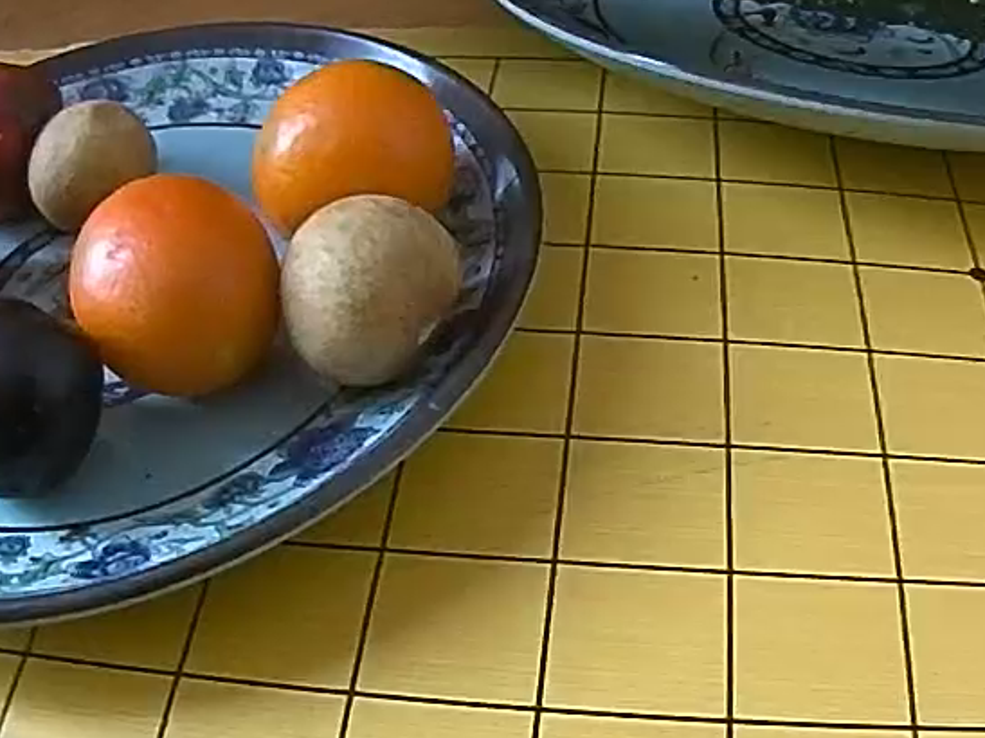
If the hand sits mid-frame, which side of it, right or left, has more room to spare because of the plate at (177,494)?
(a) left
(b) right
(b)
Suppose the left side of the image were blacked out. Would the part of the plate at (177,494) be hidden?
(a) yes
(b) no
(a)
